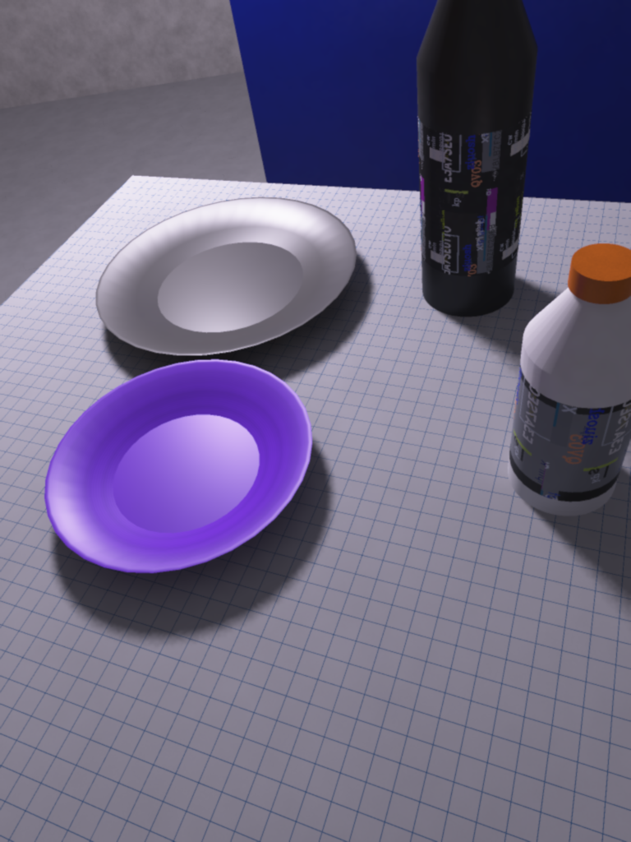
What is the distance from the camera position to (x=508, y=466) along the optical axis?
42.4 cm

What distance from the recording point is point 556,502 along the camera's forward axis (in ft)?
1.30

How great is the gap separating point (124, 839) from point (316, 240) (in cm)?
48.7

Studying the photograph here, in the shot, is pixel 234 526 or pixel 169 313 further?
pixel 169 313

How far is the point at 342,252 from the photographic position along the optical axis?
23.30 inches

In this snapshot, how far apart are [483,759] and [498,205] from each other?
13.81 inches

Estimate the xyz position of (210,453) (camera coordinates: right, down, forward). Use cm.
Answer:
(-7.4, 2.3, 47.2)

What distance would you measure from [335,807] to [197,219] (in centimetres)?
53.8

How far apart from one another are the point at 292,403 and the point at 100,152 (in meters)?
2.22

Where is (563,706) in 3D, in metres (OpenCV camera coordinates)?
(0.123, 0.142, 0.331)

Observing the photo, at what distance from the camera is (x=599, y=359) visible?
31.9 cm

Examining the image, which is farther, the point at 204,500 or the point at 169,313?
the point at 169,313

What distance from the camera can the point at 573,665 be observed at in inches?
13.53

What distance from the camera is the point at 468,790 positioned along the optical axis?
312 mm

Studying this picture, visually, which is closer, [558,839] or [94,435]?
[558,839]

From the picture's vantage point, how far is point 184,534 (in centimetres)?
42.7

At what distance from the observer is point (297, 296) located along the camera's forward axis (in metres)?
0.58
